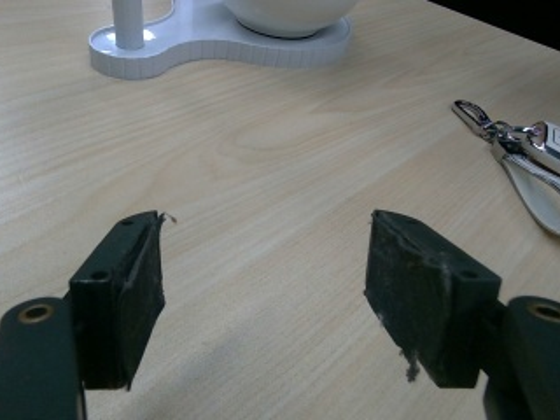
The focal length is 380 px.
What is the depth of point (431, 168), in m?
0.236
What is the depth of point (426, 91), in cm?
31.0
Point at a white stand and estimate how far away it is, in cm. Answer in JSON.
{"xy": [137, 48], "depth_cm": 26.9}
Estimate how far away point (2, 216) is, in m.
0.169
